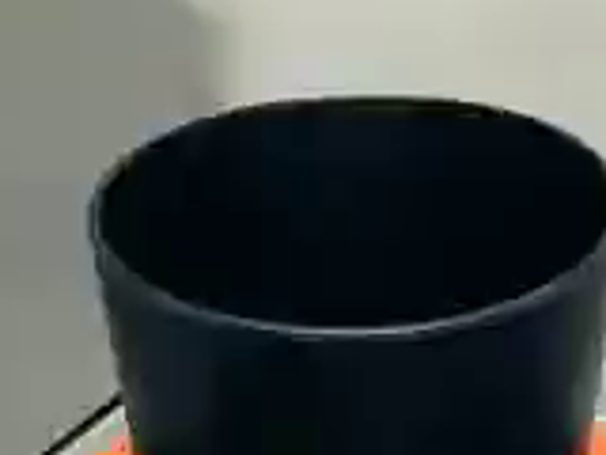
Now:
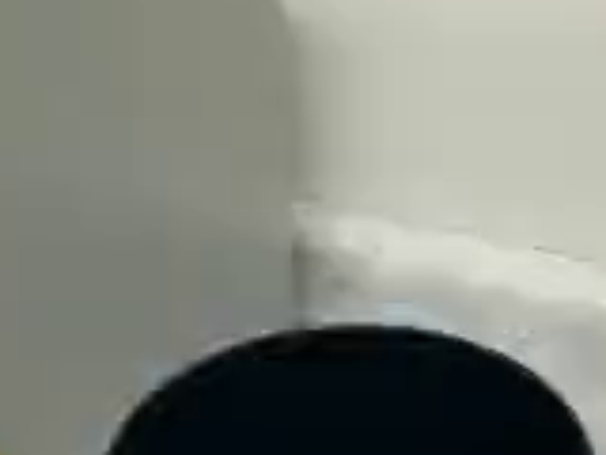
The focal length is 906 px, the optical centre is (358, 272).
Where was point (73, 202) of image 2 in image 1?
out of view
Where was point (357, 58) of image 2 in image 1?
[252, 40]
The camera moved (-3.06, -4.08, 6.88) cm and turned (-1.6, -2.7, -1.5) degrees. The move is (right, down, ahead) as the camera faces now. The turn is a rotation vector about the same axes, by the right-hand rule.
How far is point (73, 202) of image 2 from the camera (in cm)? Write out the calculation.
In image 1: out of view, so can't triangulate
Depth: about 26.8 cm
